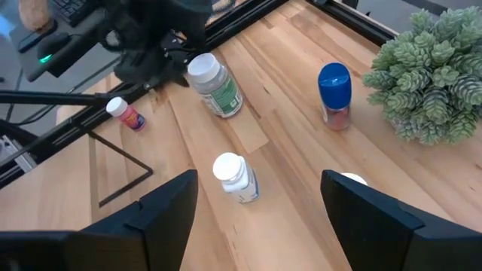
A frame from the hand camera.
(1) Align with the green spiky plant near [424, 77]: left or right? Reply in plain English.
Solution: For alignment with the green spiky plant near [424, 77], the direction of travel is right.
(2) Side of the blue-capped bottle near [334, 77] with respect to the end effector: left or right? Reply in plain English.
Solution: Relative to the gripper, the blue-capped bottle near [334, 77] is on the right.
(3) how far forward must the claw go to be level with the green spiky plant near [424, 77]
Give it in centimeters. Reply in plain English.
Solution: The fingertips would draw level with the green spiky plant near [424, 77] after a forward move of 15.1 cm.
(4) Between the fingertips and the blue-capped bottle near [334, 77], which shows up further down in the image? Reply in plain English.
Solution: In the image, the fingertips appear further down.
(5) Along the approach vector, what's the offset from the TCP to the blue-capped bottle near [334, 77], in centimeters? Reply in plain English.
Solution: The remaining forward travel before the fingers are even with the blue-capped bottle near [334, 77] is 22.3 cm.
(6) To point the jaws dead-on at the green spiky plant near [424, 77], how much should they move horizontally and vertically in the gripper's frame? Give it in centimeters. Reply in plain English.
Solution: The in-plane displacement from the gripper axis to the green spiky plant near [424, 77] amounts to 17.4 cm to the right and 2.7 cm up.
